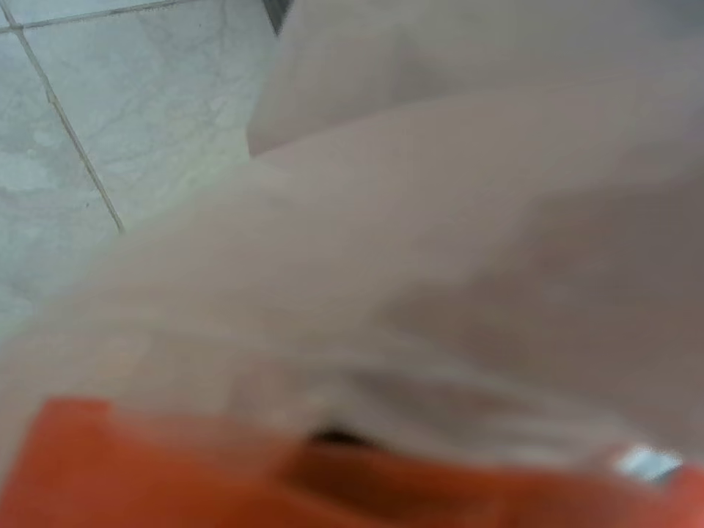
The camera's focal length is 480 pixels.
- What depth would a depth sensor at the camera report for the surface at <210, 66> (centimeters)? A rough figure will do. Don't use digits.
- Thirty-two centimetres
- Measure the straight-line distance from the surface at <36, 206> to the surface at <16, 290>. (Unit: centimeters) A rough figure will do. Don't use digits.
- Nine centimetres
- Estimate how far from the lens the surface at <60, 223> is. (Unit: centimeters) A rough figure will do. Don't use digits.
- Thirty-five centimetres
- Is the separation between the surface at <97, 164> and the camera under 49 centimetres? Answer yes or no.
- Yes
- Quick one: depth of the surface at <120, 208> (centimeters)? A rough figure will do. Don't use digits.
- Thirty-six centimetres
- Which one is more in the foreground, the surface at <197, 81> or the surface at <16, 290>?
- The surface at <197, 81>
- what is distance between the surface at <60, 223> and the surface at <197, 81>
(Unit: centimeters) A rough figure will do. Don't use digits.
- Fifteen centimetres
